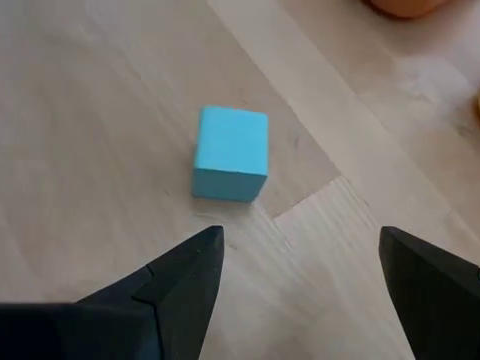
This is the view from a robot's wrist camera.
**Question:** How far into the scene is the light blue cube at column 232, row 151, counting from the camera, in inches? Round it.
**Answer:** 5

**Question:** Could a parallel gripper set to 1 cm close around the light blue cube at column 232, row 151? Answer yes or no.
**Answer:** no

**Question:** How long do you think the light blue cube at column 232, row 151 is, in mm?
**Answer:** 40

